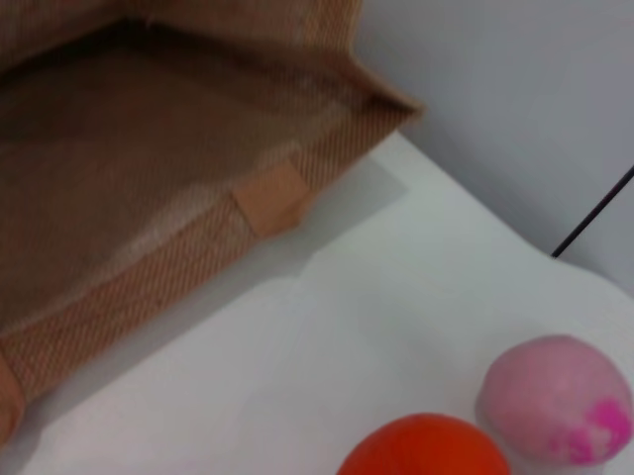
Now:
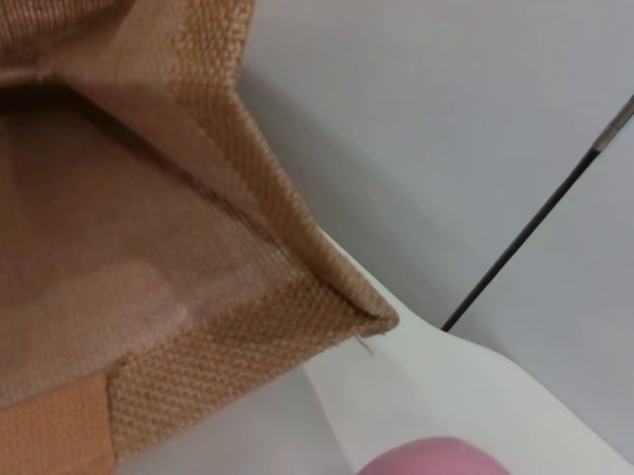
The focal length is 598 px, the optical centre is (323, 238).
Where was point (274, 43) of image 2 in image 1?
[408, 26]
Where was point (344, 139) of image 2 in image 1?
[467, 106]
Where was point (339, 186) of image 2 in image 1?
[460, 145]
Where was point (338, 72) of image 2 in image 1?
[464, 52]
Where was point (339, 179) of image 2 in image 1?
[460, 139]
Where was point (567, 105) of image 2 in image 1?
out of view
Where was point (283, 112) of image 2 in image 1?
[413, 83]
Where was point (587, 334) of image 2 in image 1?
out of view
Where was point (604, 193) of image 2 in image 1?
out of view
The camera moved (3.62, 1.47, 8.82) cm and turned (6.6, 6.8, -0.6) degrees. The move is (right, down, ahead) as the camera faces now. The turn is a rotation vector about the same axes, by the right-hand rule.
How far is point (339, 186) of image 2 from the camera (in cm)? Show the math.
Same point in image 1: (460, 145)
Lens distortion: small
Corrected for the turn = (460, 145) rotated by (-6.6, -6.8, 0.6) degrees = (386, 217)
Parallax in x = 386 - 339 = 47 px
Pixels from centre = 386 - 323 = 63 px
Depth = (focal length · move right - pixels from centre · move ahead) / parallax = (598 · 3.62 - 63 · 8.82) / 47 = (2164.76 - 555.66) / 47 = 1609.1 / 47 = 34.2 cm
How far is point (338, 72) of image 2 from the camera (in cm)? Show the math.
Same point in image 1: (464, 52)
Lens distortion: small
Corrected for the turn = (464, 52) rotated by (-6.6, -6.8, 0.6) degrees = (389, 129)
Parallax in y = 129 - 72 = 57 px
Pixels from centre = 129 - 238 = -109 px
Depth = (focal length · move down - pixels from centre · move ahead) / parallax = (598 · 1.47 - (-109) · 8.82) / 57 = (879.06 - (-961.38)) / 57 = 1840.44 / 57 = 32.3 cm
